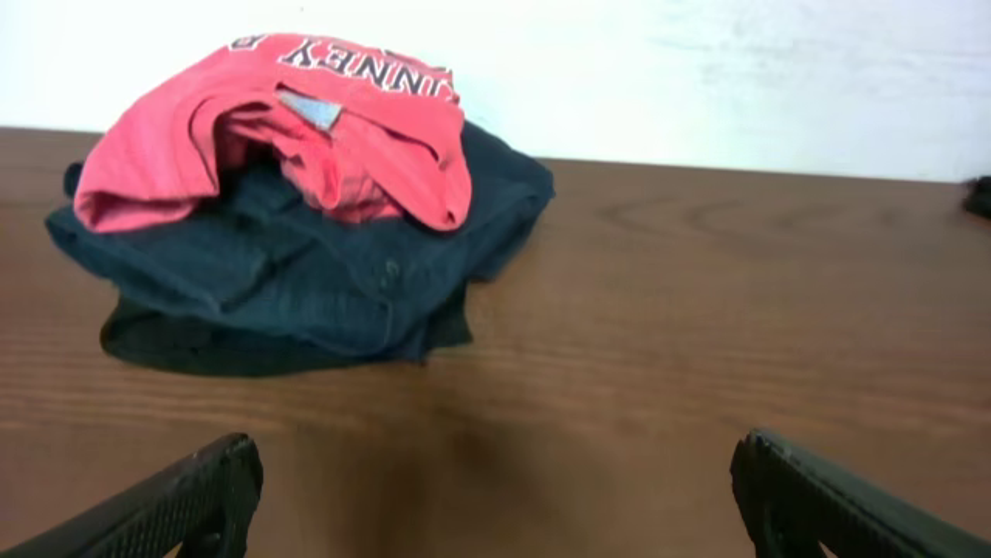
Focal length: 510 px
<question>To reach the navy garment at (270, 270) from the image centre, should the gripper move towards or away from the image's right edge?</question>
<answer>away from</answer>
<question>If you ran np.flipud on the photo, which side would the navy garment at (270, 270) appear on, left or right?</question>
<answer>left</answer>
